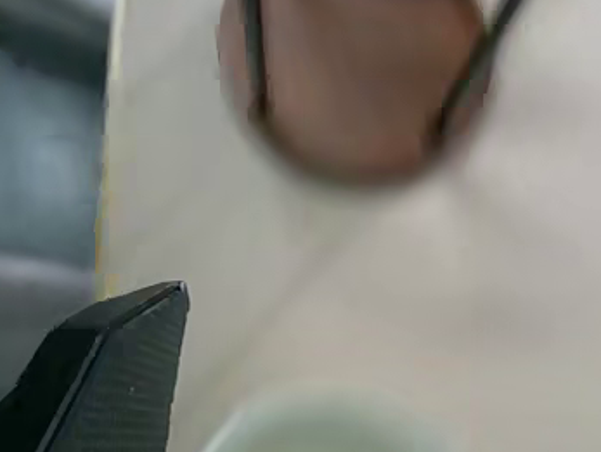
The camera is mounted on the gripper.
### Work out how far the point at x=252, y=96 is from the camera's viewpoint. [centimeters]
approx. 25.3 cm

### camera distance: the point at x=293, y=165 less than the point at x=70, y=9? Write 1 for yes and 0 for no.
1

### In this picture, how far from the camera is the point at x=167, y=132? [centimeters]
approx. 26.0 cm

